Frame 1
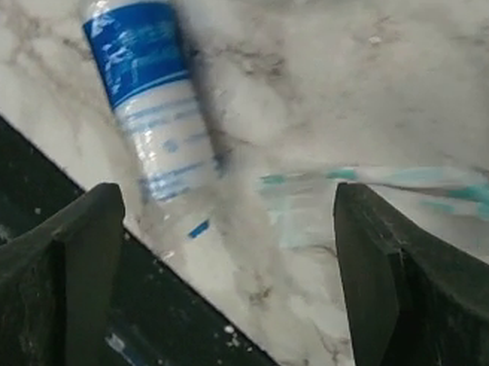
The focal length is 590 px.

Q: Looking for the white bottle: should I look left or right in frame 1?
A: Left
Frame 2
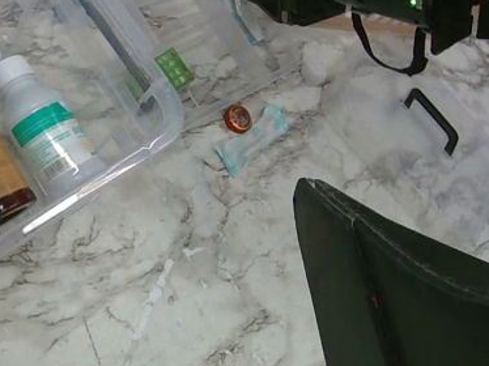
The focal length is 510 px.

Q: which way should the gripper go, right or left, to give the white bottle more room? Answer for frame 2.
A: Right
